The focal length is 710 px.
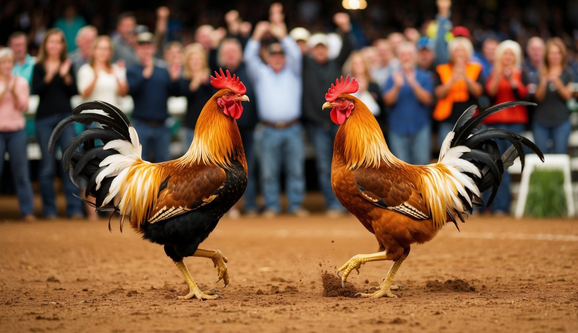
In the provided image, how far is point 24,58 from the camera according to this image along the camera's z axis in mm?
12461

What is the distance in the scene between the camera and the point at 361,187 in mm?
5867

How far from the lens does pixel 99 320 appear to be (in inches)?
198

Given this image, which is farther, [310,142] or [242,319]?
[310,142]

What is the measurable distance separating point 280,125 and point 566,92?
466cm

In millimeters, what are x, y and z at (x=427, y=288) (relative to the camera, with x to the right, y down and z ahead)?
(1238, 1089, 6359)

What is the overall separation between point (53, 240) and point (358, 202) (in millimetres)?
5353

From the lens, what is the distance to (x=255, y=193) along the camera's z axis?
12.4m

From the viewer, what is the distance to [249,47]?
1227cm

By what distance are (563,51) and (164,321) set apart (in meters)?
8.99

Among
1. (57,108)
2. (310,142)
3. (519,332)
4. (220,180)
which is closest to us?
(519,332)

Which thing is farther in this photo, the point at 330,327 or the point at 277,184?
the point at 277,184

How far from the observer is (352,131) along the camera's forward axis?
242 inches

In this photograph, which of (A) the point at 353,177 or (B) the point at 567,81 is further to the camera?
(B) the point at 567,81

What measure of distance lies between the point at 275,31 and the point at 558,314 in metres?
8.15

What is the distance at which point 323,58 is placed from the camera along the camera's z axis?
1226 centimetres

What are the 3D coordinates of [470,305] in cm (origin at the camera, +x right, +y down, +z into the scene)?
(138, 105, 540)

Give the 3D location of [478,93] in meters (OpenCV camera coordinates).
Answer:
(3.02, -1.17, 11.28)

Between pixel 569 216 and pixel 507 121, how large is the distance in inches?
71.7

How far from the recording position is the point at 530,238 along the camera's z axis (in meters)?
9.29

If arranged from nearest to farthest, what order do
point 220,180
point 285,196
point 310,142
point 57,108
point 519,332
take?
point 519,332 < point 220,180 < point 57,108 < point 310,142 < point 285,196

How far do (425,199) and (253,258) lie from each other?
3043 mm

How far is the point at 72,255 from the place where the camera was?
8562mm
